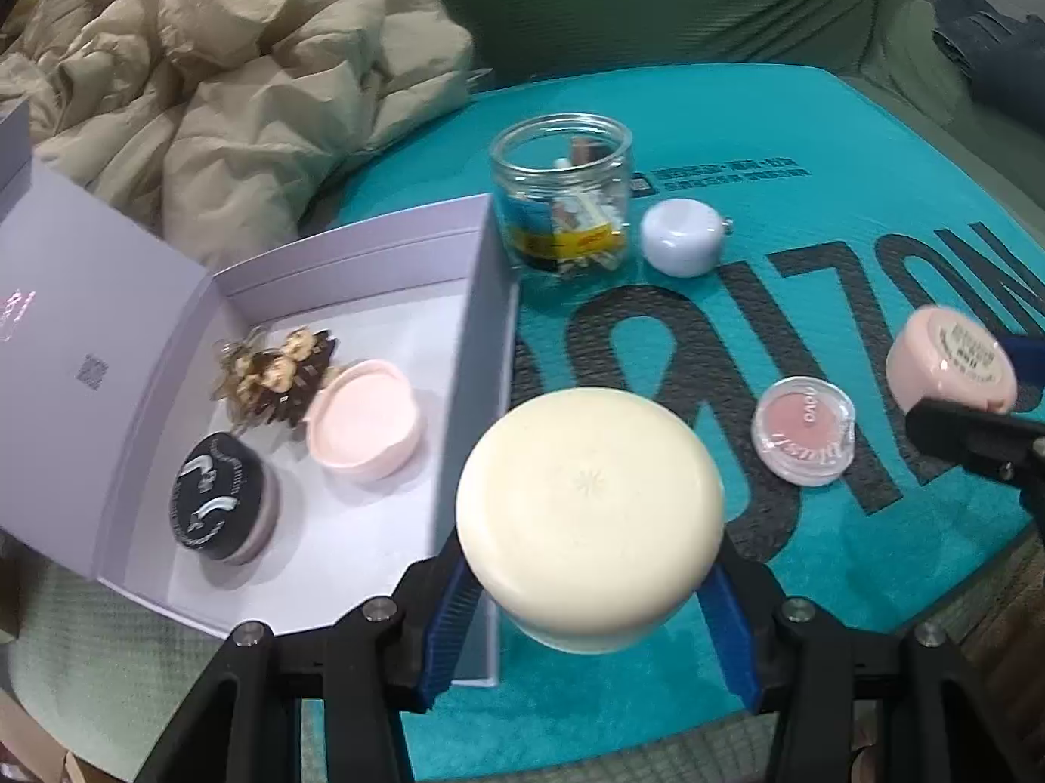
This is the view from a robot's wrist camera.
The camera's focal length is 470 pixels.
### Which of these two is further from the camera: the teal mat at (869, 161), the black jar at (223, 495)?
the teal mat

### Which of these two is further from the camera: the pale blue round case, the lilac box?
the pale blue round case

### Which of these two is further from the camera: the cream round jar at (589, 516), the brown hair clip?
the brown hair clip

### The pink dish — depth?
0.194 meters

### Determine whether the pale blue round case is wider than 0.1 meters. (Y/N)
N

